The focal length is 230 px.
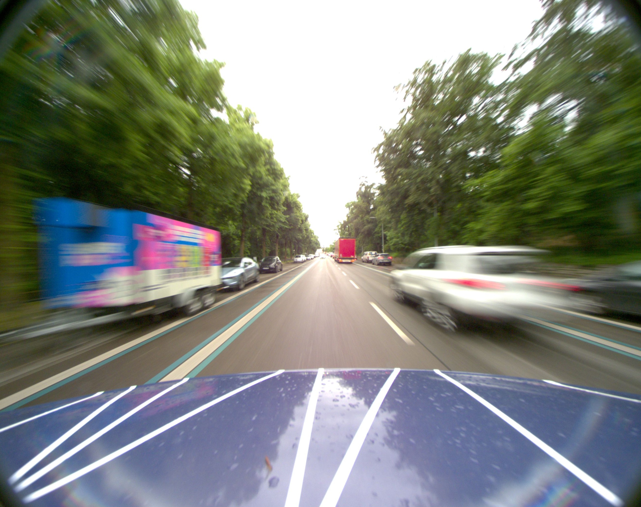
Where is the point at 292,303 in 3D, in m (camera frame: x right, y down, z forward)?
(-0.99, 1.63, 7.78)

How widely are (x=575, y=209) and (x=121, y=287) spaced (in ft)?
48.7

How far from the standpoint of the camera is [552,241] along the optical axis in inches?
582

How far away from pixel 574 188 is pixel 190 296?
1652 centimetres

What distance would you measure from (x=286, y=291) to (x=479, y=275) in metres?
8.12

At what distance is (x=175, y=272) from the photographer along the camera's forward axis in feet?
18.7

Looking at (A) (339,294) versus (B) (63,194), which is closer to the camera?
(A) (339,294)

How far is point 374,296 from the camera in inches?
337

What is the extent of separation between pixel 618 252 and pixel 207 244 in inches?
705

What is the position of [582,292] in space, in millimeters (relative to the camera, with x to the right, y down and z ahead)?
(3140, 440, 2714)

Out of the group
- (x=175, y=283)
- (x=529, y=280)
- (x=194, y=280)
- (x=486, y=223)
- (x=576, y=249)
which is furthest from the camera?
(x=486, y=223)

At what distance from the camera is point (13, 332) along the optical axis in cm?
486

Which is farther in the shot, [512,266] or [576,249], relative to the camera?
[576,249]

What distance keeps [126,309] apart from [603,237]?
59.0 feet

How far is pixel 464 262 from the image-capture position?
3985mm

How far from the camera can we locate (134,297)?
463 cm

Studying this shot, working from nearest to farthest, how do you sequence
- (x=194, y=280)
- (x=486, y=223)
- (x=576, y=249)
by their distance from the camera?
1. (x=194, y=280)
2. (x=576, y=249)
3. (x=486, y=223)

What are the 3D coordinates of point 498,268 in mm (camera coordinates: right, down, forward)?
(2508, 175, 3189)

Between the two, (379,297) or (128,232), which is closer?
(128,232)

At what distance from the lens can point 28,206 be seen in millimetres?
5709

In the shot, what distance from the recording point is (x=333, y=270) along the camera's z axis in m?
20.6

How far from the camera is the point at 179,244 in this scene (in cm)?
591

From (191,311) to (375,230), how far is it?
41.8 m
